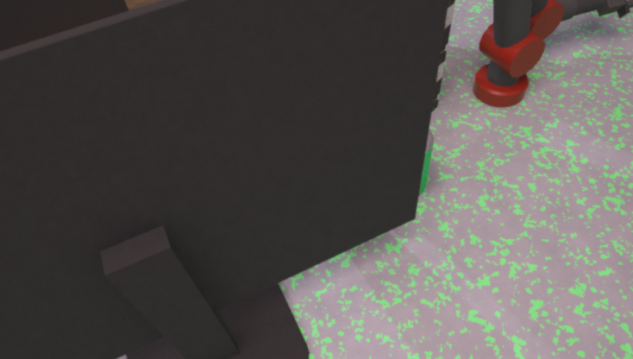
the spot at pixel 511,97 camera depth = 81.7 cm
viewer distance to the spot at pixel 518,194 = 72.0 cm
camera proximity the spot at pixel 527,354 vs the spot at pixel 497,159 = The spot at pixel 527,354
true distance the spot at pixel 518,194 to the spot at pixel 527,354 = 25.0 cm
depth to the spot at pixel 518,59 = 75.9 cm
